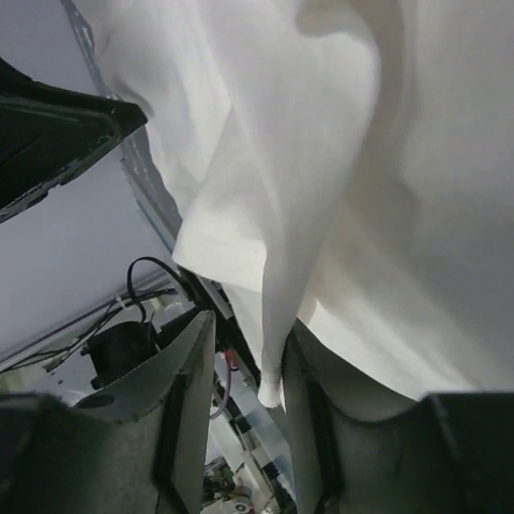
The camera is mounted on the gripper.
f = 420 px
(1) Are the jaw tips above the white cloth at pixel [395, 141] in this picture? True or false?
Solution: false
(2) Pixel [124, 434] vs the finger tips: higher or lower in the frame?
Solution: lower
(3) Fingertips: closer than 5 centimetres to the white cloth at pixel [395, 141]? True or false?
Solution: false
